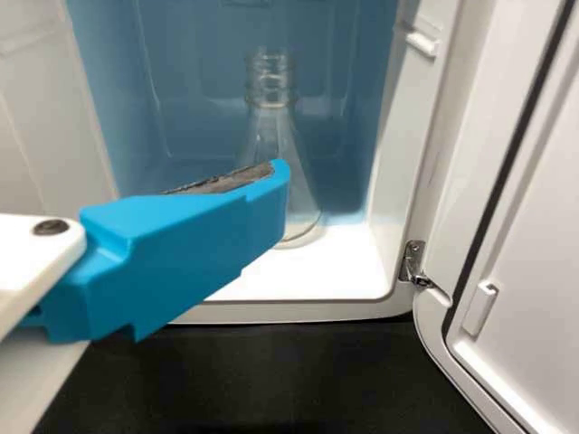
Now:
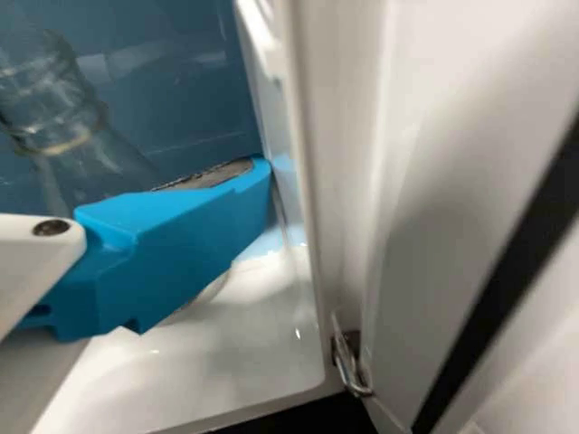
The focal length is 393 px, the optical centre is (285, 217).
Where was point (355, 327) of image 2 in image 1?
[423, 240]
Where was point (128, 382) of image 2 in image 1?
[251, 271]
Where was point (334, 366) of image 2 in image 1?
[400, 280]
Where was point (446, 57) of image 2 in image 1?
[511, 40]
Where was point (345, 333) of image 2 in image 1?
[416, 242]
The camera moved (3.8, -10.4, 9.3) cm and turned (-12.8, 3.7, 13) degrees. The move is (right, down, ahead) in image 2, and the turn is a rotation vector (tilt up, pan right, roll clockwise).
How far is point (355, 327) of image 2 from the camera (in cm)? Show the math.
Same point in image 1: (423, 240)
Lens distortion: small
Without the rotation = (423, 240) rotated by (12.8, -3.7, -13) degrees = (389, 124)
Disparity in y = 124 - 327 = -203 px
Pixels from centre = 124 - 217 = -93 px
Depth = (focal length × move down - pixels from centre × move ahead) / disparity = (393 × (-10.4) - (-93) × 9.3) / (-203) = (-4087.2 - (-864.9)) / (-203) = -3222.3 / (-203) = 15.9 cm
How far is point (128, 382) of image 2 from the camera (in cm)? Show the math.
Same point in image 1: (251, 271)
Lens distortion: small
Without the rotation = (251, 271) rotated by (12.8, -3.7, -13) degrees = (229, 193)
Disparity in y = 193 - 382 = -189 px
Pixels from centre = 193 - 217 = -24 px
Depth = (focal length × move down - pixels from centre × move ahead) / disparity = (393 × (-10.4) - (-24) × 9.3) / (-189) = (-4087.2 - (-223.2)) / (-189) = -3864 / (-189) = 20.4 cm
